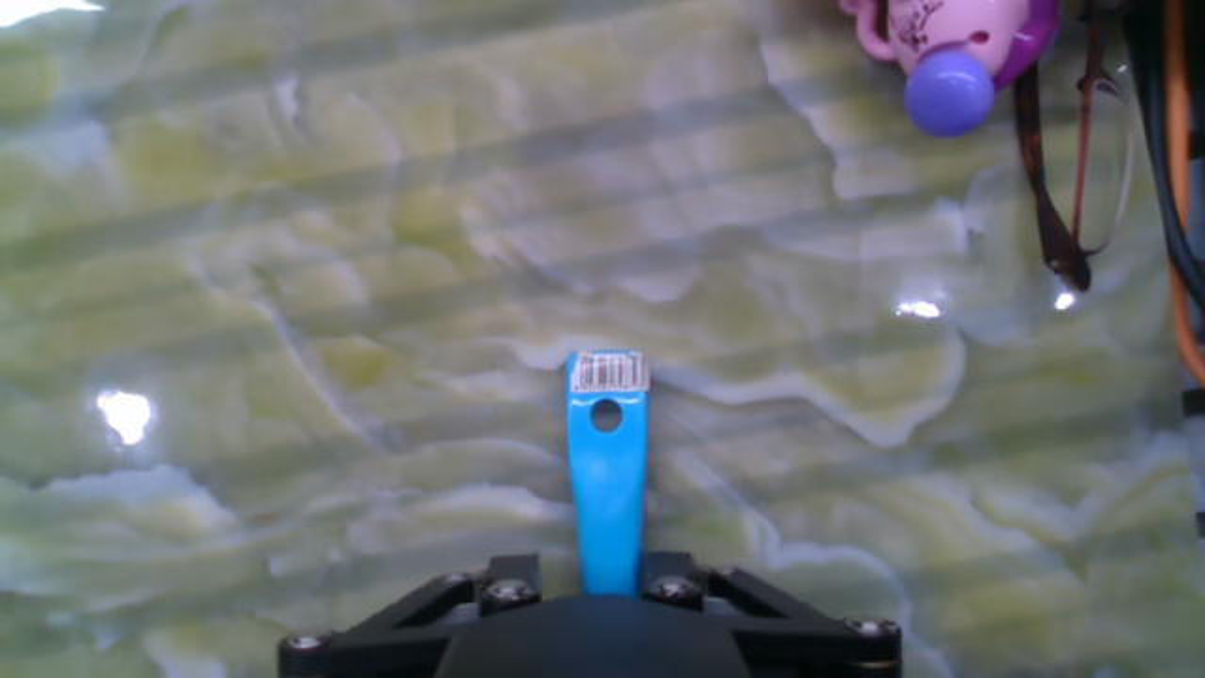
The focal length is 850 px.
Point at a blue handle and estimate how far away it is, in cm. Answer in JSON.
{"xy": [609, 373], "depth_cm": 25.6}
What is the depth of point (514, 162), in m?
0.264
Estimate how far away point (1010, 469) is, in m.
0.271
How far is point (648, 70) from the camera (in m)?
0.262
